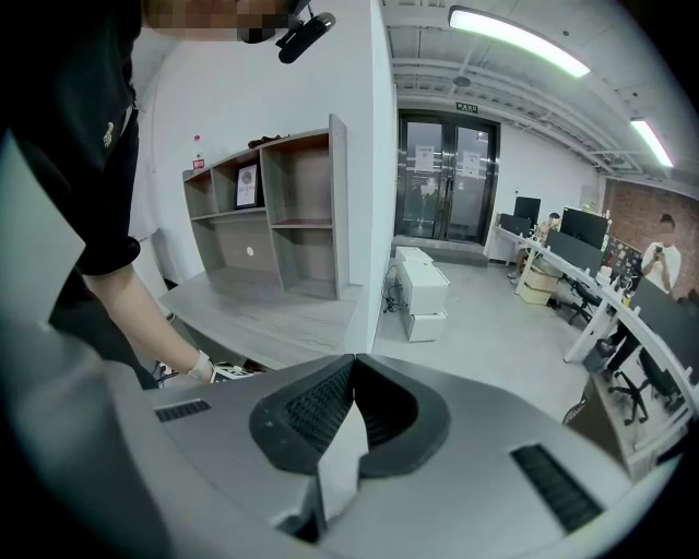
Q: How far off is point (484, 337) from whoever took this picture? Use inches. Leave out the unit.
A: 51.3
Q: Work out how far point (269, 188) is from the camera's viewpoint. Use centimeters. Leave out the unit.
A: 51.1
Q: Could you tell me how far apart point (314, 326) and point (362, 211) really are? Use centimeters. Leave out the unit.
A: 43.3
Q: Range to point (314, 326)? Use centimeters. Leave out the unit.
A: 50.1
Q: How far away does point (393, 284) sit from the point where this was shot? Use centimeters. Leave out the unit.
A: 212.1
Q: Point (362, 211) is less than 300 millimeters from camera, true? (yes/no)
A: No
